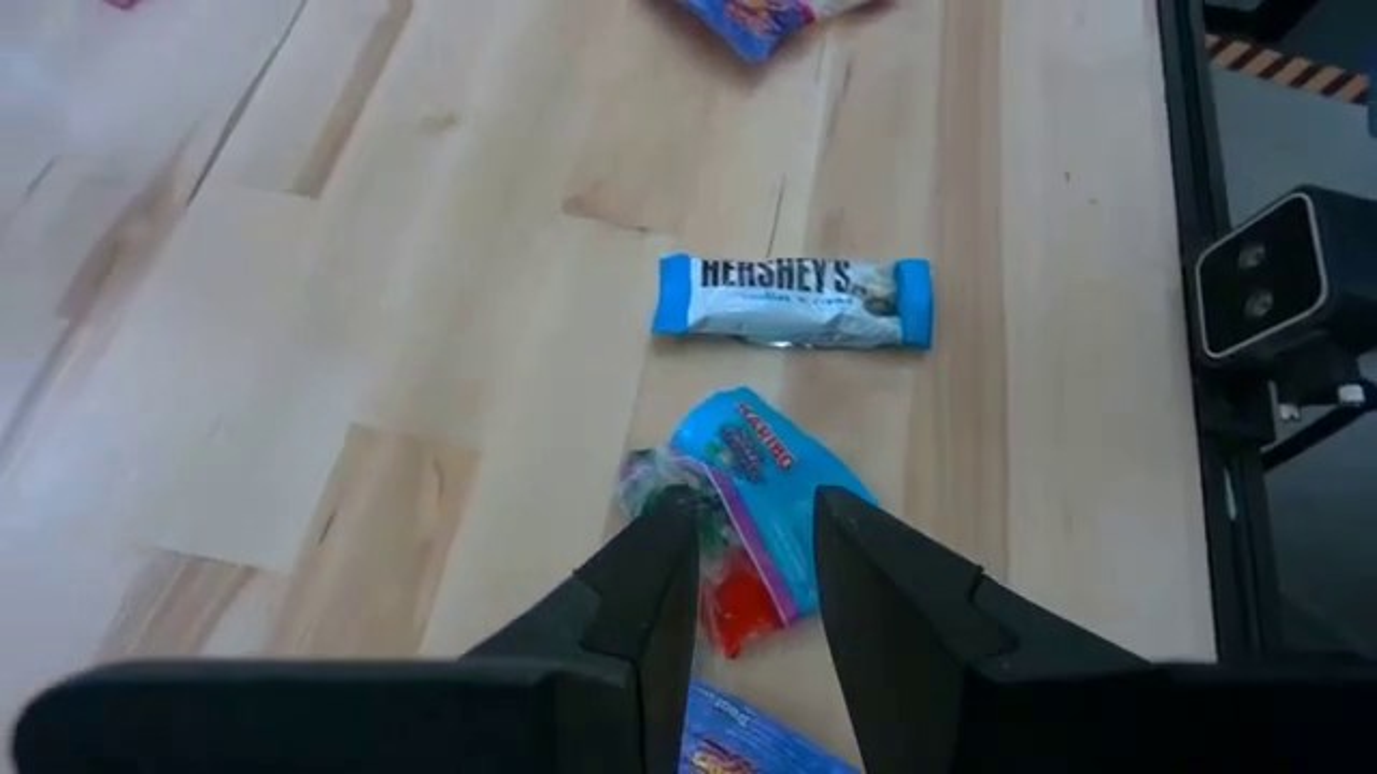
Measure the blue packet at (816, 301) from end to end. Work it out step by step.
Actual size ≈ 9.4 cm
Edges: (659, 298), (935, 304)
Apparent size = √((935 − 659)² + (304 − 298)²) = 276 px
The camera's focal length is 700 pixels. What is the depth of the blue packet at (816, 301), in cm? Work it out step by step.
Depth = focal length × actual size ÷ apparent size = 700 × 9.4 ÷ 276 = 23.8 cm
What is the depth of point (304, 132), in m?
0.26
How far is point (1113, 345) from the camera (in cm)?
24.3
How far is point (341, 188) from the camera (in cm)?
25.5
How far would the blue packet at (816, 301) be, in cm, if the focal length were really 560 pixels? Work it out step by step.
Depth = focal length × actual size ÷ apparent size = 560 × 9.4 ÷ 276 = 19.1 cm
